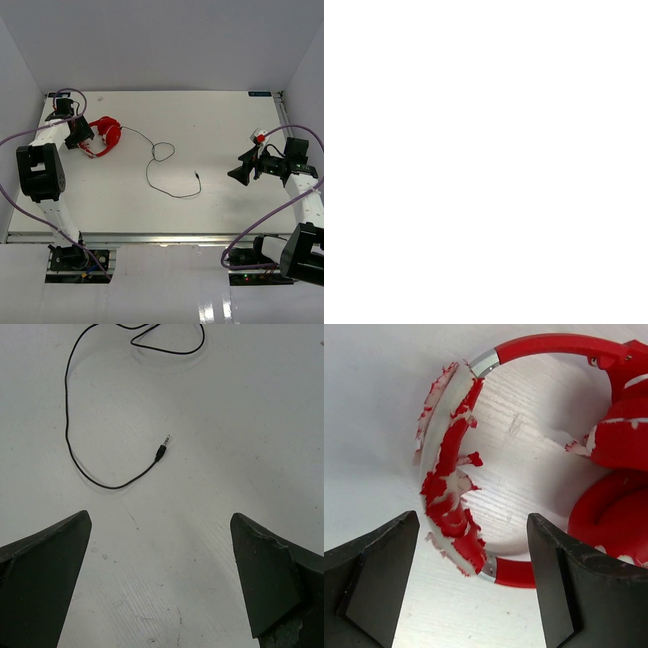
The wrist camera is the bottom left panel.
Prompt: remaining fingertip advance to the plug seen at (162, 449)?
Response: 15.7 cm

